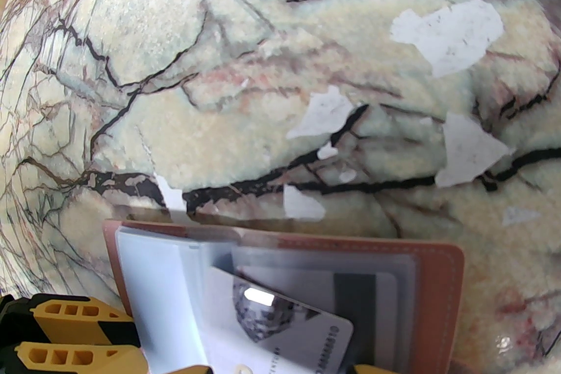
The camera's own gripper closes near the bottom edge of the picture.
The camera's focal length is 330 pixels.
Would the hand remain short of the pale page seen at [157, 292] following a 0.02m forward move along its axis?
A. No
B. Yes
B
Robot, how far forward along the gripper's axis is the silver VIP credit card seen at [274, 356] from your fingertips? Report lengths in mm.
14mm
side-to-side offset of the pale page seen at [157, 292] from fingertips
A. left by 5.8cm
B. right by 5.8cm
A
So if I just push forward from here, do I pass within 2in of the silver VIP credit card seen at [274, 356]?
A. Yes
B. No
A
